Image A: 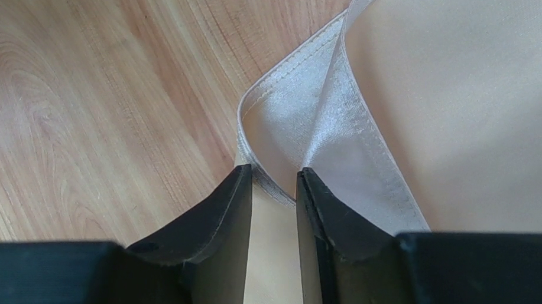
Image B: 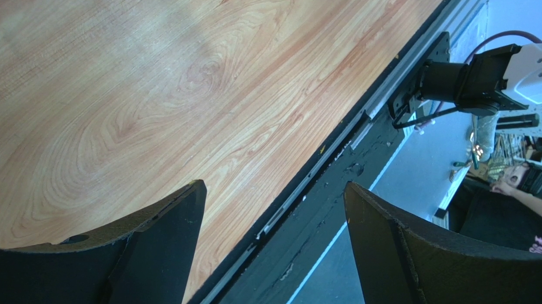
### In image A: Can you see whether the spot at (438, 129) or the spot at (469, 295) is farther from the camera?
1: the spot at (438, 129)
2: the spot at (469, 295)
1

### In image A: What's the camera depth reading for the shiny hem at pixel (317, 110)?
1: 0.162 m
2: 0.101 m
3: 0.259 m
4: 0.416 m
1

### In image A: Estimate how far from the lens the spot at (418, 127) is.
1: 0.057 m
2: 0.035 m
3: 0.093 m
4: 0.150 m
4

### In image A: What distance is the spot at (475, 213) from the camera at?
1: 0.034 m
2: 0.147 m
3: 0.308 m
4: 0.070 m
2

